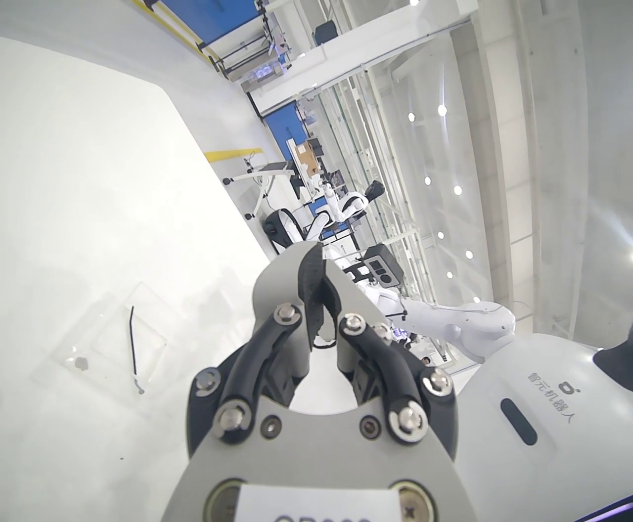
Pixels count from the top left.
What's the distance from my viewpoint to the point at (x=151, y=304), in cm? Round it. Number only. 31
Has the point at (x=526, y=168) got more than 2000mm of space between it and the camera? Yep.
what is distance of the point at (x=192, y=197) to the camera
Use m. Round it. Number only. 0.51
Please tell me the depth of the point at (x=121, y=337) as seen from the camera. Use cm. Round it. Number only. 25
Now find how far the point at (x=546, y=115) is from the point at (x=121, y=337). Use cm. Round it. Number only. 444
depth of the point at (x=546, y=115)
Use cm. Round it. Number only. 277
